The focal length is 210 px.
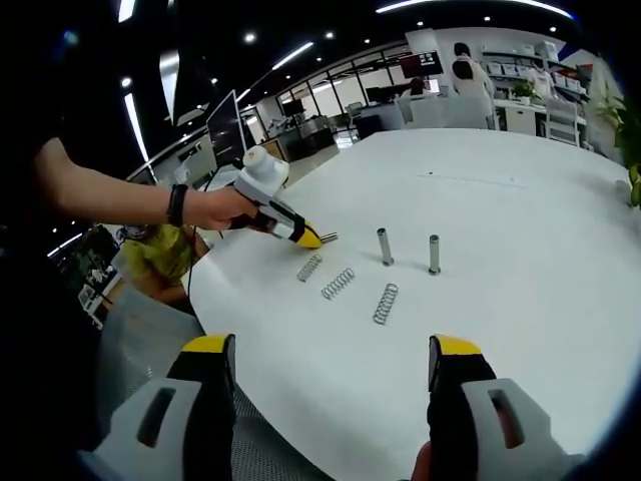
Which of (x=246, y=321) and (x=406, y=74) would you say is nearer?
(x=246, y=321)

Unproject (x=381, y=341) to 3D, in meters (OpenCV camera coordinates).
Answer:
(0.056, 0.105, 0.212)

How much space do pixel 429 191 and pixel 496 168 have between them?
234 millimetres

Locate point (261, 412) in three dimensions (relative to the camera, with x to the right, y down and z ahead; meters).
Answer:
(-0.077, 0.190, 0.178)

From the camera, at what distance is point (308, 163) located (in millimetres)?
4035

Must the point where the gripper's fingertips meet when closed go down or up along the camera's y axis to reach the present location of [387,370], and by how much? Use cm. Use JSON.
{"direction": "down", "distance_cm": 6.4}

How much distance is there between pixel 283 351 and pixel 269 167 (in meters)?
0.247

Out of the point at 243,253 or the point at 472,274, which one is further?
the point at 243,253

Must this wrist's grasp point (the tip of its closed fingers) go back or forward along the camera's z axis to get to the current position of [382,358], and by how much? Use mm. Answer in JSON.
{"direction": "forward", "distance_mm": 70}

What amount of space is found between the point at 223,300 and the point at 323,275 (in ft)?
0.671

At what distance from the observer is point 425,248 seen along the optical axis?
11.69 inches

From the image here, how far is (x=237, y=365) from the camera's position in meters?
0.239

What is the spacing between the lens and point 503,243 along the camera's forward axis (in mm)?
240

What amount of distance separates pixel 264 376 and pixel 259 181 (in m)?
0.262

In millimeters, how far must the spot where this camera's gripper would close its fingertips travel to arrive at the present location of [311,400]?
116

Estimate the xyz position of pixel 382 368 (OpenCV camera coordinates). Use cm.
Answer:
(5.4, 12.5, 18.7)

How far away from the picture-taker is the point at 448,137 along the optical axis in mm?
690

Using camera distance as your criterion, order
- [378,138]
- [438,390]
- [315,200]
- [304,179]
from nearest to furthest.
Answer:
[438,390], [315,200], [304,179], [378,138]

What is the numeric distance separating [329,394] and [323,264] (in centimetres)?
20.9

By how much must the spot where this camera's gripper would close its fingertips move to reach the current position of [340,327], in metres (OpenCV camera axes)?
(0.009, 0.037, 0.120)

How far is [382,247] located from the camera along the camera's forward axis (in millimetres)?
281

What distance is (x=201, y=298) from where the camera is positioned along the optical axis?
1.290 ft

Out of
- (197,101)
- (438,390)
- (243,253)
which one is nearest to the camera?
(438,390)

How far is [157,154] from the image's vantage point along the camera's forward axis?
4007 millimetres

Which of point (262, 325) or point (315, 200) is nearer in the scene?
point (262, 325)

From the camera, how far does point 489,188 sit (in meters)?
0.348

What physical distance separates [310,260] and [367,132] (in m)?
4.623
